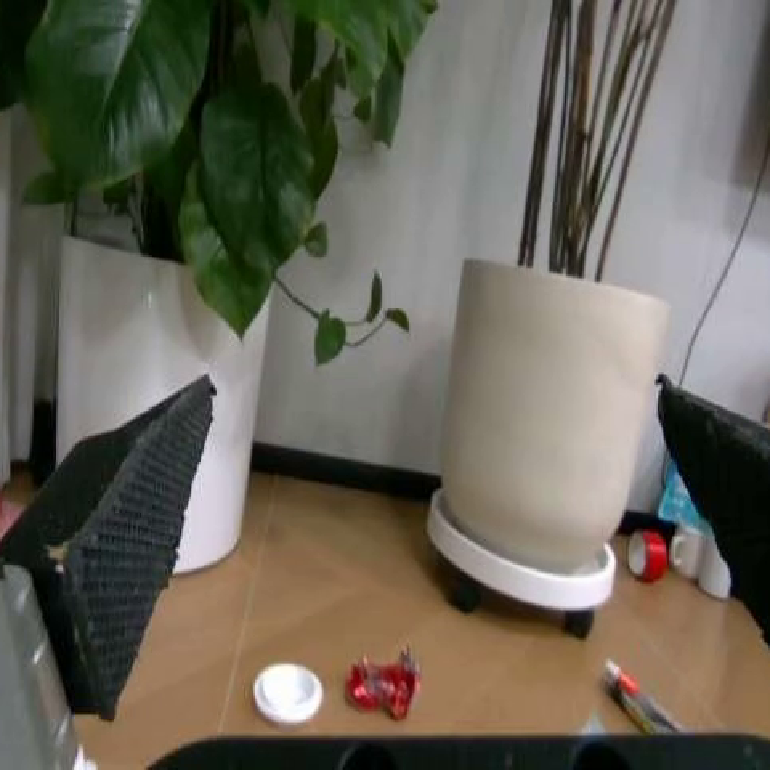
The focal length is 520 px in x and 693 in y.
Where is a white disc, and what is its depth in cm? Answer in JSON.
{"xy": [286, 693], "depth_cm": 70.0}
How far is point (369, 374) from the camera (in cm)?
138.5
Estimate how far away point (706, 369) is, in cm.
147.3
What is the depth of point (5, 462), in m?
1.039
